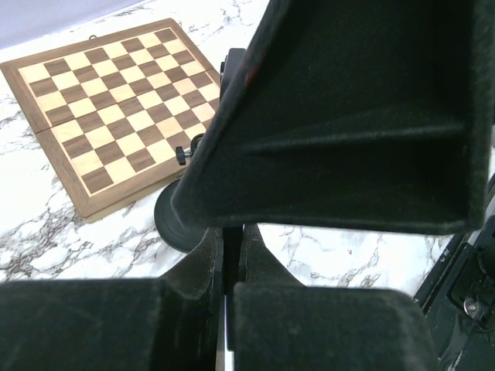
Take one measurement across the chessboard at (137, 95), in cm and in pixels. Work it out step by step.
Physical span ~ 29.0 cm
Edges: (41, 146), (206, 59)
Apparent span = sqrt((206 - 41)**2 + (146 - 59)**2) = 187 px
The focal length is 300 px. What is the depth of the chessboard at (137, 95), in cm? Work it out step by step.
Distance = focal length * physical span / apparent span = 300 * 29.0 / 187 = 46.5 cm
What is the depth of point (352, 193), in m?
0.08
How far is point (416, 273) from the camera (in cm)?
45.2
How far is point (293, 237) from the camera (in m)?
0.44
